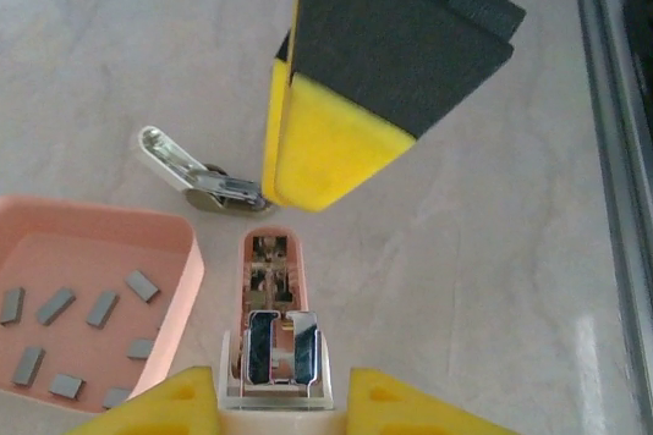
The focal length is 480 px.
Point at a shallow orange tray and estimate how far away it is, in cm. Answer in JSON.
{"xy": [40, 247], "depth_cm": 37.7}
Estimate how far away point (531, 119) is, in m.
0.371
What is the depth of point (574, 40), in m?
0.410
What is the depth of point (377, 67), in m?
0.116
